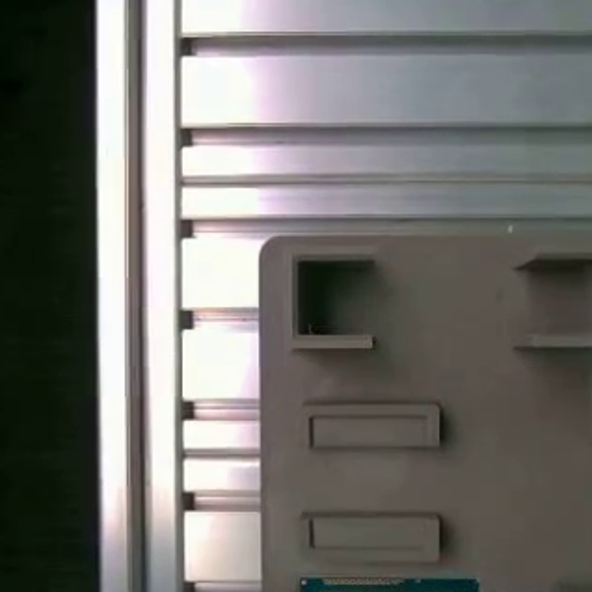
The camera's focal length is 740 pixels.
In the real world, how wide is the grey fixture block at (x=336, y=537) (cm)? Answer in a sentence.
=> Side to side, the width of the grey fixture block at (x=336, y=537) is about 1.9 cm.
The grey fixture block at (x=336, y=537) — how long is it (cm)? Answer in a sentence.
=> End to end, the grey fixture block at (x=336, y=537) spans about 5.6 cm.
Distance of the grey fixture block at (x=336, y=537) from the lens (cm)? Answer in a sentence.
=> The grey fixture block at (x=336, y=537) appears at a camera distance of 30.8 cm.
